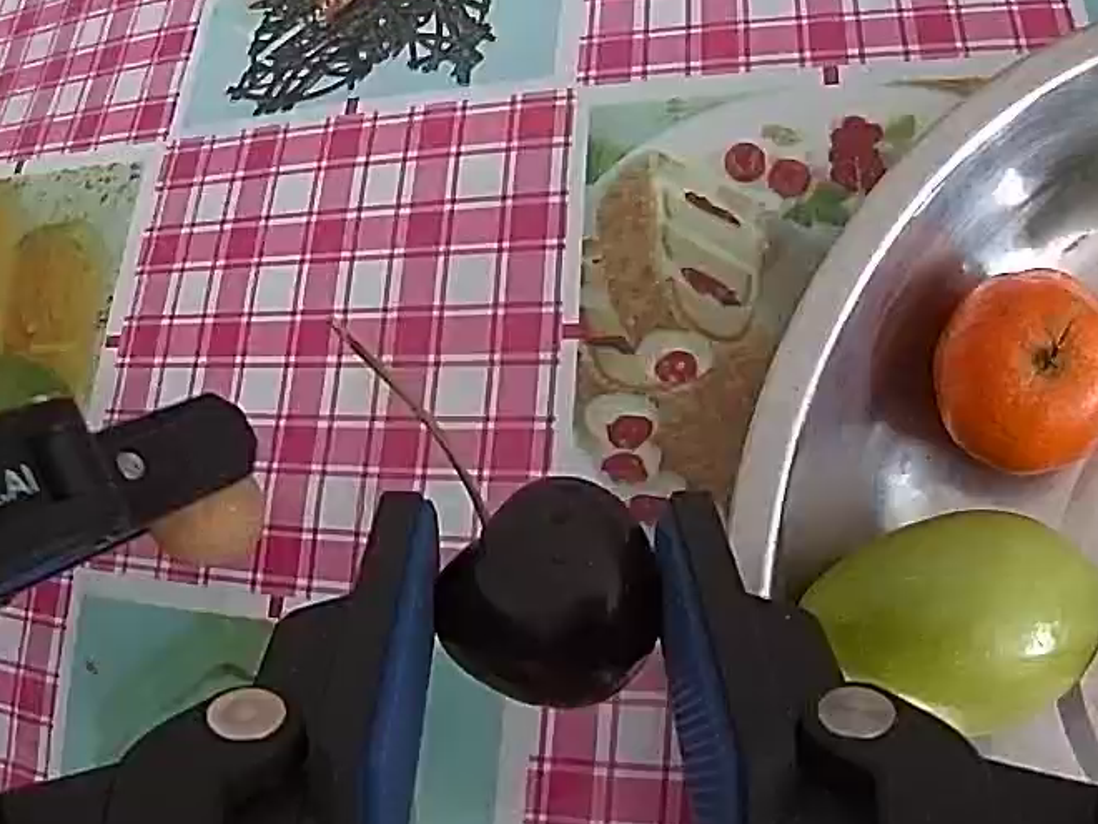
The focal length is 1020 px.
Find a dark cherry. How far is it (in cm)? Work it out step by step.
Location: (553, 600)
Opposite edges: (484, 533), (635, 666)
Size in pixels = √((635 - 484)² + (666 - 533)²) = 201 px
Actual size ≈ 2.4 cm
Depth = focal length × actual size / size in pixels = 1020 × 2.4 / 201 = 12.2 cm
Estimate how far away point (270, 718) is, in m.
0.078
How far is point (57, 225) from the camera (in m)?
0.285
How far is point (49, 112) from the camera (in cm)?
30.9
